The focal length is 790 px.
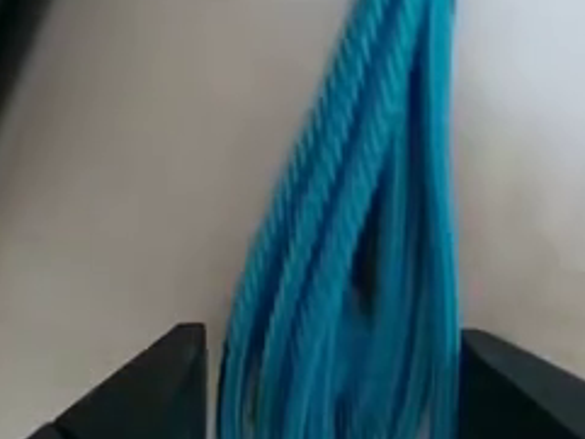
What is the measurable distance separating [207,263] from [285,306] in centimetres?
1.5

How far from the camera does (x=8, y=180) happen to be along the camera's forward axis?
0.122 metres

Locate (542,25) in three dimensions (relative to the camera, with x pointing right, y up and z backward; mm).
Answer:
(34, 27, -108)

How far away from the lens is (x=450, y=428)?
4.19 inches

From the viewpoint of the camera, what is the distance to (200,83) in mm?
117

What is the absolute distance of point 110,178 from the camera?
12.0cm

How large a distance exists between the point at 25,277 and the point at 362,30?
0.211ft

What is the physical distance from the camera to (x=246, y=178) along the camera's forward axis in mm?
116

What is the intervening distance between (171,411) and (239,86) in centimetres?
5.5

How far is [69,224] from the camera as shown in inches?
4.76

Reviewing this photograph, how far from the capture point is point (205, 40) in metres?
0.117

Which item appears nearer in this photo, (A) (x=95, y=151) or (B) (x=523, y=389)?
(B) (x=523, y=389)

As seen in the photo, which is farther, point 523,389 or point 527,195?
point 527,195

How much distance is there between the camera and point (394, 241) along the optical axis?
10.8 cm

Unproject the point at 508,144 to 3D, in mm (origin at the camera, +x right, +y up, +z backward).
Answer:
(29, 10, -109)

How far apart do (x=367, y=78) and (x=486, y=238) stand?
0.027 meters

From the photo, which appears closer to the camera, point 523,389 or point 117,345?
point 523,389

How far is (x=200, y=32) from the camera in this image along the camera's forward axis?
11.7cm

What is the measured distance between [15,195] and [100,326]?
0.025m

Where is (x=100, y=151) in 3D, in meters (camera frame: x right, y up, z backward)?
(-0.030, 0.011, -0.120)
